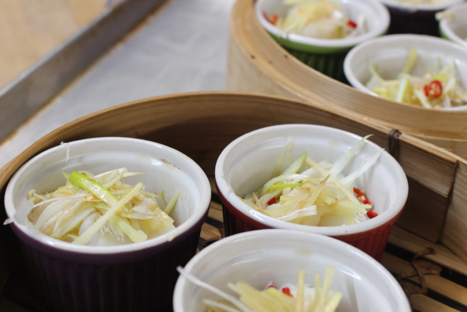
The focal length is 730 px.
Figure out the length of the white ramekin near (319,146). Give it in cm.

9.0

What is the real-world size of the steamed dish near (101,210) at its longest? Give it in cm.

5.8

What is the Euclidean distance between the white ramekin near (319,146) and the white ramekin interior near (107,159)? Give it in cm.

10.3

